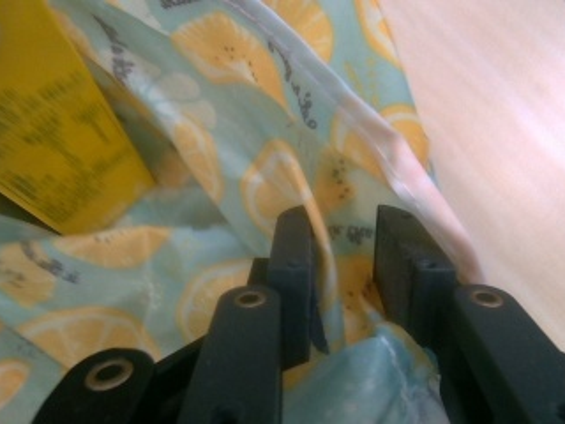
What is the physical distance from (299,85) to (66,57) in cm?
6.6

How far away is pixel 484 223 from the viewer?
18.1 cm

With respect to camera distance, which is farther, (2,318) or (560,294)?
(560,294)

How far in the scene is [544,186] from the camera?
191 millimetres

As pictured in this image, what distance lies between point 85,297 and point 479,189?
180 millimetres

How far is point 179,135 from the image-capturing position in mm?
127

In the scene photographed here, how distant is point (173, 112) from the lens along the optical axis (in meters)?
0.130

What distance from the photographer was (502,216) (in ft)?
0.600

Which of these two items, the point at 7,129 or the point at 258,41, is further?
the point at 258,41

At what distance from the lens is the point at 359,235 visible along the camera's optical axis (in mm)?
114

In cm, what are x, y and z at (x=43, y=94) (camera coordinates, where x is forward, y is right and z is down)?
(11.3, -6.7, -3.3)

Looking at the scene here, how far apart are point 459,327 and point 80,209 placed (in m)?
0.125

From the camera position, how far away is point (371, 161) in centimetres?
10.4

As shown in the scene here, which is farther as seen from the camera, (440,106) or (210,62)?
(440,106)

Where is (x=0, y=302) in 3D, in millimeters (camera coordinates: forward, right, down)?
(123, -86, 28)

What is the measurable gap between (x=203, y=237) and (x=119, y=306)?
0.038 meters

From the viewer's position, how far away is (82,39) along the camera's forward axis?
0.444ft

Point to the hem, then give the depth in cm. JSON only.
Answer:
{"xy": [327, 278], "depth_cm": 9.6}
